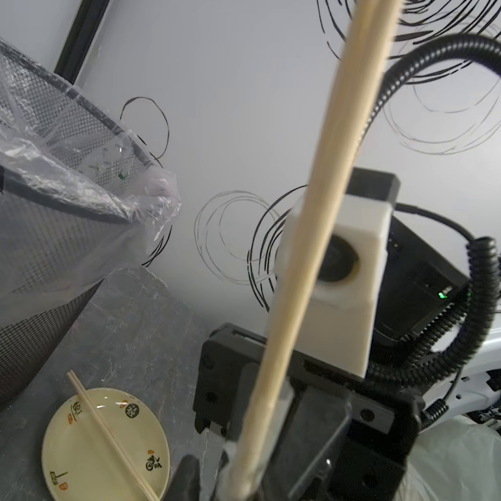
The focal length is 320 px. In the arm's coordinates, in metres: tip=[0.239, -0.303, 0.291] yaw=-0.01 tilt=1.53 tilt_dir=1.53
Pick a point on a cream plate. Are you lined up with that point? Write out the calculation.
Cream plate: pixel (66, 468)
Going straight down, the gripper lands: below the picture
Error right in the picture ≈ 0.013 m
Error up in the picture ≈ 0.143 m
Picture right, in the arm's axes = (cos(yaw), sin(yaw)) = (cos(-0.01), sin(-0.01)) = (1.000, -0.010)
Picture up, in the arm's axes = (-sin(yaw), cos(yaw)) = (0.010, 1.000)
Move = error right × picture right + error up × picture up = 0.013 × (1.000, -0.010) + 0.143 × (0.010, 1.000) = (0.014, 0.143) m
Goal = tip + move = (0.239, -0.303) + (0.014, 0.143) = (0.253, -0.160) m
Distance to move = √(0.014² + 0.143²) = 0.144 m
Lined up (within 0.02 m)? 0.144 ≥ 0.02, so no
